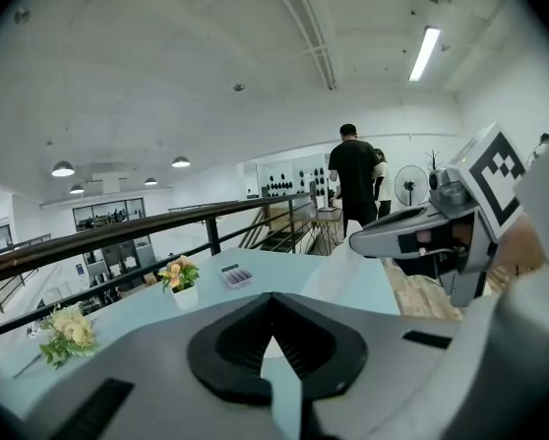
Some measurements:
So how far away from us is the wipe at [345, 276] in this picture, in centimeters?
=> Roughly 17.3 centimeters.
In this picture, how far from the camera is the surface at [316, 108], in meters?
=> The camera is 2.834 meters from the surface at [316, 108].
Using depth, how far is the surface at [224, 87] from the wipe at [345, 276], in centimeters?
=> Around 382.3 centimeters.
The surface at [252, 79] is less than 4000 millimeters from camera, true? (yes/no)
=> yes
